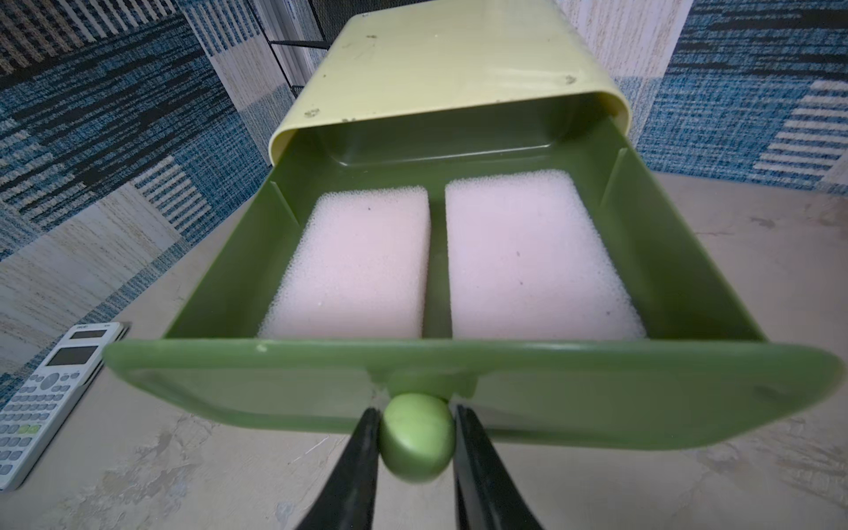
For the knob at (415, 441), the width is 2.1 cm.
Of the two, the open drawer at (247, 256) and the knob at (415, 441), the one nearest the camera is the knob.
